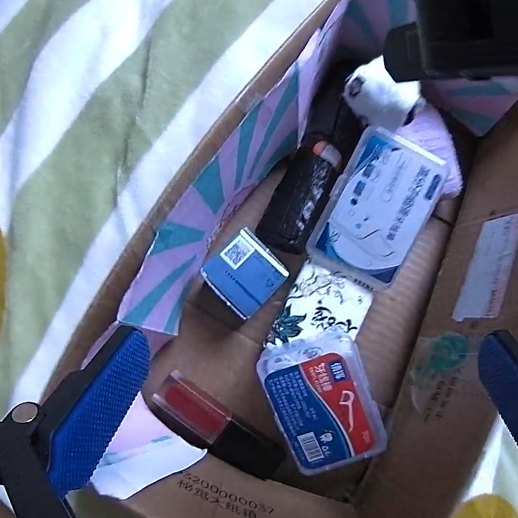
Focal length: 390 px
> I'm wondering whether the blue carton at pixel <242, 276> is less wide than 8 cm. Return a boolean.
True
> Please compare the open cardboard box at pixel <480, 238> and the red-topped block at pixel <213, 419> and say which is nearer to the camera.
The red-topped block is the nearer one.
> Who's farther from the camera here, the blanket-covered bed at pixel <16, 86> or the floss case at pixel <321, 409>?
It's the blanket-covered bed.
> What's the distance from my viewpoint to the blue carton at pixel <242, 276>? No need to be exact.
Somewhere near 21 cm.
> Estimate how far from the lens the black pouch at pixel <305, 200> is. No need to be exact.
Depth: 23 cm.
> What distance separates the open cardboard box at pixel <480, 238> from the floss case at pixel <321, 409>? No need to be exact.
Roughly 14 cm.
